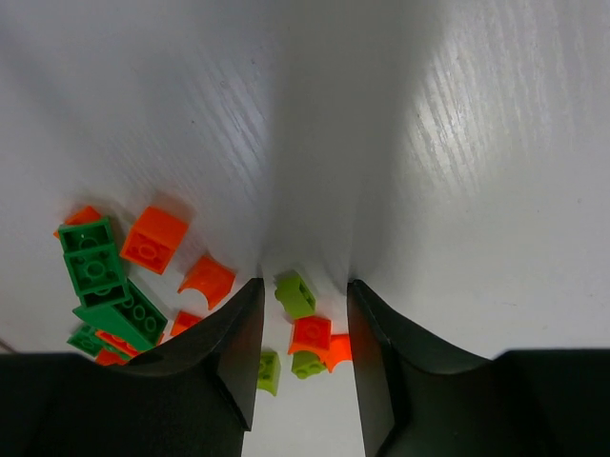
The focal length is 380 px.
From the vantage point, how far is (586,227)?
0.401ft

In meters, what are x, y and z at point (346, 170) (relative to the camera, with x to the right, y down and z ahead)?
(0.011, -0.020, 0.118)

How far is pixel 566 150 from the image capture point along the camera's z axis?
0.353ft

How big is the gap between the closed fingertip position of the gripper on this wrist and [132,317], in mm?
73

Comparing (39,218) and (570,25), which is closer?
(570,25)

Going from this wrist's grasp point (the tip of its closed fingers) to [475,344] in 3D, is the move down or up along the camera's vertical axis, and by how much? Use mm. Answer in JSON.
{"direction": "down", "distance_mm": 27}

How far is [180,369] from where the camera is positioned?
6.3 cm

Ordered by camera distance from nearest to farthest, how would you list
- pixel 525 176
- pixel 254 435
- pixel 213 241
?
pixel 525 176, pixel 213 241, pixel 254 435

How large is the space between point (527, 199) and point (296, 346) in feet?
0.325

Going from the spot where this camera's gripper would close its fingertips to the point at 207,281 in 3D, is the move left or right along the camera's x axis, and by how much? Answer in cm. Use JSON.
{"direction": "left", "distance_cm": 3.8}

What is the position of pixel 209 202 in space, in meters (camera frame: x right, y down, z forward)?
(-0.036, -0.011, 0.130)

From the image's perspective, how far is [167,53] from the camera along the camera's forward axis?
10.1 cm

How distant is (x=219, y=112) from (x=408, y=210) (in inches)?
2.64

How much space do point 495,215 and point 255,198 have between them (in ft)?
0.261

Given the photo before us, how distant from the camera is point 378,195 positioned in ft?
0.401

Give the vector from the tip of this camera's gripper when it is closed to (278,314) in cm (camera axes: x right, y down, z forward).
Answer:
(-1.2, 1.4, 1.4)

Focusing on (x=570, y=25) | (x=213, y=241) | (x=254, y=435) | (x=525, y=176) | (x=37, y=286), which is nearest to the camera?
(x=570, y=25)

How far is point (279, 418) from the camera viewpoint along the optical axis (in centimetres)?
21.9

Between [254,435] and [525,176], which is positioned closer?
[525,176]

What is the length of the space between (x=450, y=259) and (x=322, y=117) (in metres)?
0.069

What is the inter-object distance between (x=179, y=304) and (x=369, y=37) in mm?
129

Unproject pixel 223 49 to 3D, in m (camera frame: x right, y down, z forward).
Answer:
(-0.024, -0.049, 0.099)

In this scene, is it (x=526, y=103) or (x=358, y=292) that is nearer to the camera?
(x=526, y=103)

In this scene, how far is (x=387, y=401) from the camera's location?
7.7 cm

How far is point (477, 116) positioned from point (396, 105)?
2.3cm

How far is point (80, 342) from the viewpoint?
18.3 centimetres

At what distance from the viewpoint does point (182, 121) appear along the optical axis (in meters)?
0.113
